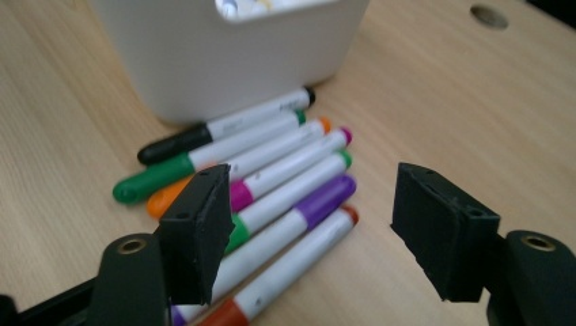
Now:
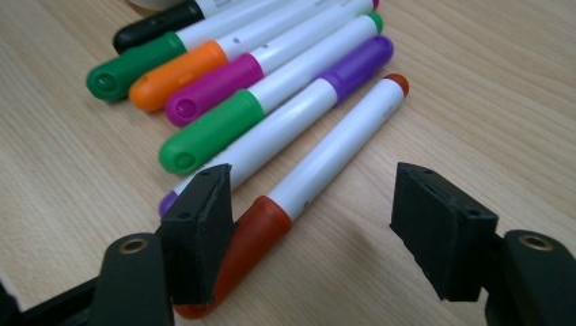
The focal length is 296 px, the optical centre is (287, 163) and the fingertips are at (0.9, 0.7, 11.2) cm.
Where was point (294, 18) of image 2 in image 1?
[282, 149]
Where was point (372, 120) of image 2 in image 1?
[326, 242]
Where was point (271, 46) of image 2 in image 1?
[261, 175]
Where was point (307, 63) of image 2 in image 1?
[287, 193]
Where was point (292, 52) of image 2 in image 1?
[277, 182]
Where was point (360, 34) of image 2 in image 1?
[331, 171]
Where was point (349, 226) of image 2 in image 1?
out of view
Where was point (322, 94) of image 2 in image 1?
[293, 224]
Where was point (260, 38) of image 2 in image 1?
[254, 166]
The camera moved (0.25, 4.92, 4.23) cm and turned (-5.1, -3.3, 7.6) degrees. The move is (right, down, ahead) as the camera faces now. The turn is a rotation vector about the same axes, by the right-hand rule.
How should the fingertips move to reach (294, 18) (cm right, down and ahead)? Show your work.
In image 1: (282, 149)
Lens distortion: small
Without the rotation = (282, 149) rotated by (5.1, 3.3, -7.6) degrees = (295, 122)
Disparity in y = 122 - 18 = 104 px
Pixels from centre = 122 - 163 = -41 px
Depth = (focal length * move down - pixels from centre * move ahead) / disparity = (296 * 4.92 - (-41) * 4.23) / 104 = (1456.32 - (-173.43)) / 104 = 1629.75 / 104 = 15.7 cm
Right of the camera = (x - centre x) * depth / focal length = (294 - 287) * 15.7 / 296 = 0.4 cm
Down from the camera = (y - centre y) * depth / focal length = (18 - 163) * 15.7 / 296 = -7.7 cm
From the fingertips = (right, down, depth) - fingertips = (0.4, -7.7, 15.7) - (0.9, 0.7, 11.2) = (-0.5, -8.4, 4.5) cm
Between the fingers? no
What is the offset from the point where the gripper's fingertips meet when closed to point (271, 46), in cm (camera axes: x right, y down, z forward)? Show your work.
In image 1: (261, 175)
Lens distortion: small
Without the rotation = (261, 175) rotated by (5.1, 3.3, -7.6) degrees = (278, 151)
Disparity in y = 151 - 46 = 105 px
Pixels from centre = 151 - 163 = -12 px
Depth = (focal length * move down - pixels from centre * move ahead) / disparity = (296 * 4.92 - (-12) * 4.23) / 105 = (1456.32 - (-50.76)) / 105 = 1507.08 / 105 = 14.4 cm
Right of the camera = (x - centre x) * depth / focal length = (271 - 287) * 14.4 / 296 = -0.8 cm
Down from the camera = (y - centre y) * depth / focal length = (46 - 163) * 14.4 / 296 = -5.7 cm
From the fingertips = (right, down, depth) - fingertips = (-0.8, -5.7, 14.4) - (0.9, 0.7, 11.2) = (-1.7, -6.4, 3.2) cm
Between the fingers? no
